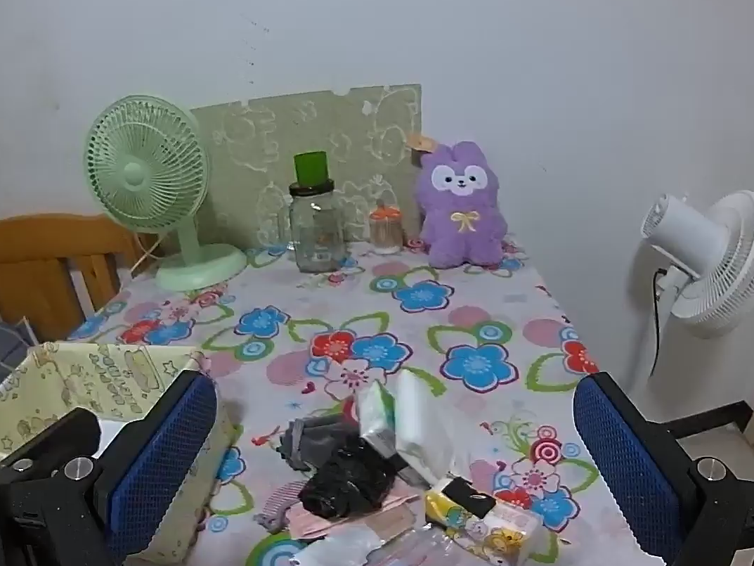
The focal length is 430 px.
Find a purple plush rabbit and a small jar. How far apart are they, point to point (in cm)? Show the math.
Purple plush rabbit: at (457, 187), depth: about 68.0 cm
Small jar: at (387, 238), depth: about 74.2 cm
Offset across the image: about 13.7 cm
Depth offset = 74.2 - 68.0 = 6.2 cm
Total distance = sqrt(offset across the image^2 + depth offset^2) = sqrt(13.7^2 + 6.2^2) = 15.0 cm
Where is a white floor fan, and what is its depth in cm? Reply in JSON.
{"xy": [726, 250], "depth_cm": 59.4}
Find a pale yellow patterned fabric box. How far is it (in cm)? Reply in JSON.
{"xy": [114, 380], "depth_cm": 32.9}
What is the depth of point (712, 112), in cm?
71.1
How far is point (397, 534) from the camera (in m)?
0.250
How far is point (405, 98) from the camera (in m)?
0.734
